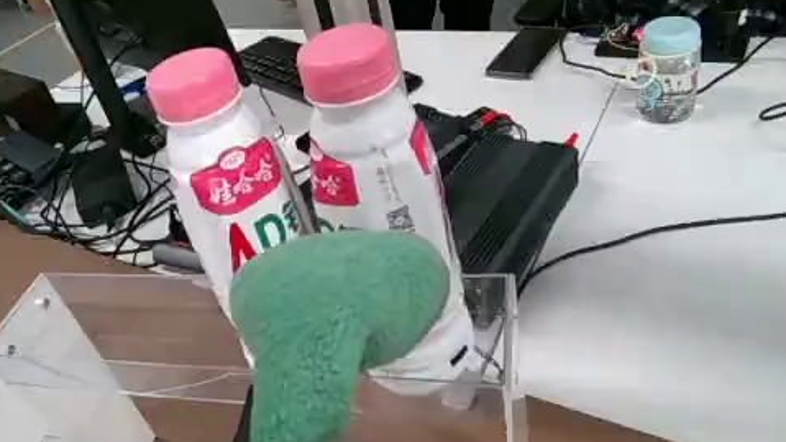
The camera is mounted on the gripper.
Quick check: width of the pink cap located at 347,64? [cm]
My estimate is 3.8 cm.
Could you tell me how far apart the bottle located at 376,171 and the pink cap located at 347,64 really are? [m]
Somewhere around 0.047 m.
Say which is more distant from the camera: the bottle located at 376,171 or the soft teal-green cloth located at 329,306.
The bottle, it's more distant.
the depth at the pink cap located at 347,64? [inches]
Estimated at 9.8 in.
